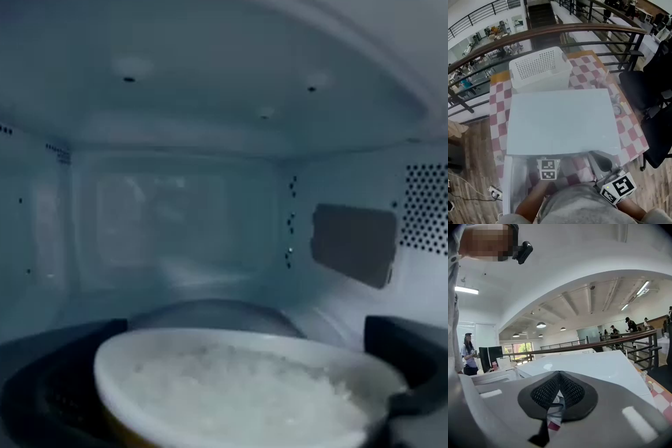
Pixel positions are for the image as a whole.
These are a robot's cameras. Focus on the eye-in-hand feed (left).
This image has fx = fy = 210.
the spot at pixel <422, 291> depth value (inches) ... 4.1
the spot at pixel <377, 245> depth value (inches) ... 5.7
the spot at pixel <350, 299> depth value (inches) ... 6.8
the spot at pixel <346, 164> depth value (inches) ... 6.9
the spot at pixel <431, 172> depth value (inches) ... 3.9
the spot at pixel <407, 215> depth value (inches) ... 4.7
